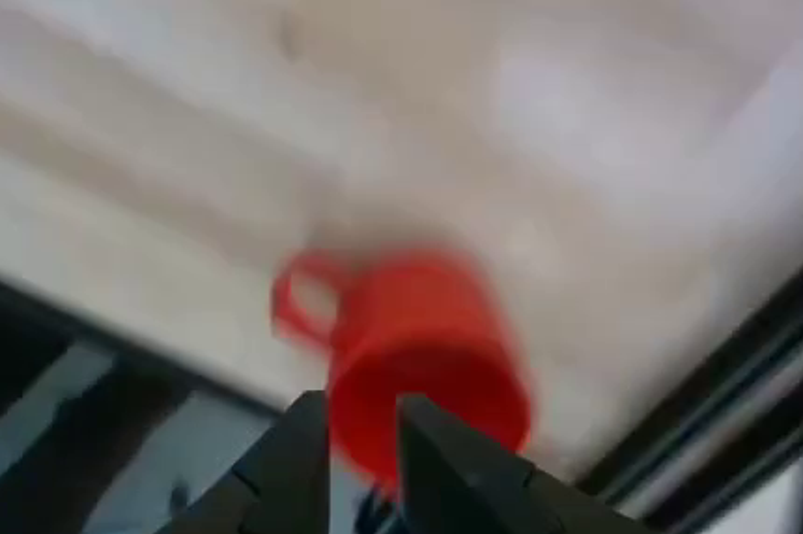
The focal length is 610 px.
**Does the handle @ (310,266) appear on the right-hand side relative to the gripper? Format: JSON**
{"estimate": false}

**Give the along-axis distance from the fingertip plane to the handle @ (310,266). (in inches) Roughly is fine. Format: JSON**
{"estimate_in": 9}

